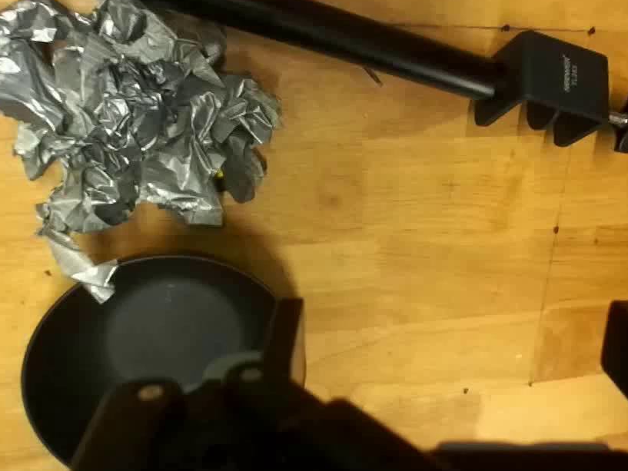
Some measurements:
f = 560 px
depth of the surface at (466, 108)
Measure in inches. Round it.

16

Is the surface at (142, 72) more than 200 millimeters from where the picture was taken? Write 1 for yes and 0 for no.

1

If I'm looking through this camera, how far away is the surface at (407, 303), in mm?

453

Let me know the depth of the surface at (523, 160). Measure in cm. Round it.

43

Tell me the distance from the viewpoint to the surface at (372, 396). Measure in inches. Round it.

19

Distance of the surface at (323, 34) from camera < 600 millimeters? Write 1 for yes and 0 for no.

1

